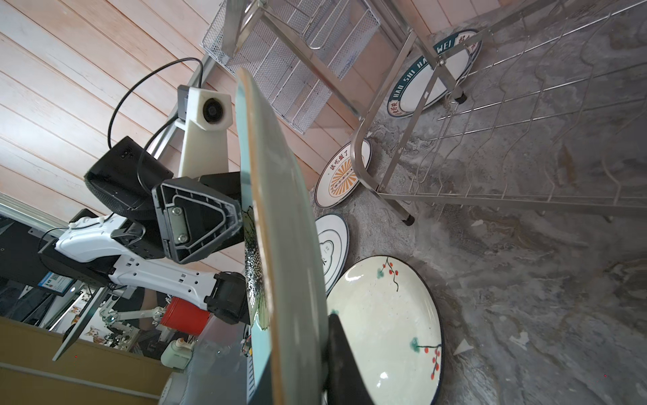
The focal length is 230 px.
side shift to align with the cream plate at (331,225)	4.4 centimeters to the right.
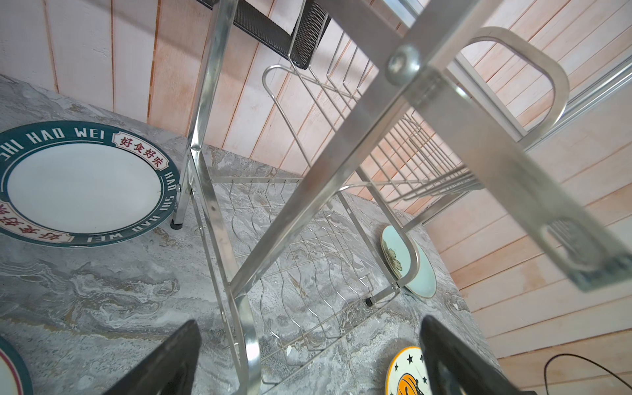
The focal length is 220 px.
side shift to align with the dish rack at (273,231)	2.1 centimeters to the left.
